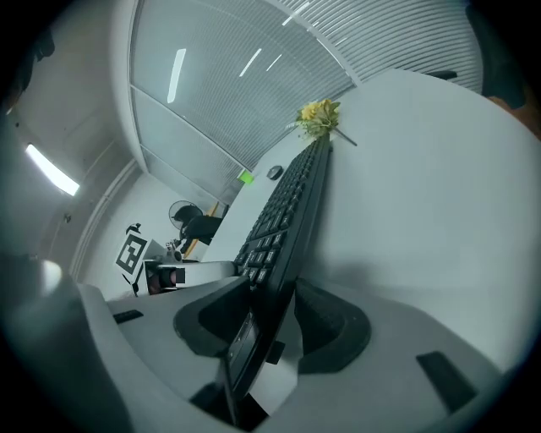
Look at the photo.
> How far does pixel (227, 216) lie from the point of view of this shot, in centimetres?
66.6cm
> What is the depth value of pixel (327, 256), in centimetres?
14.3cm
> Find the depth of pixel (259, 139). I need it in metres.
0.889m
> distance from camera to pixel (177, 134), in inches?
40.4in
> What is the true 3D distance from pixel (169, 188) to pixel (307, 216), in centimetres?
325.0cm
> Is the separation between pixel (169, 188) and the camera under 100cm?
no
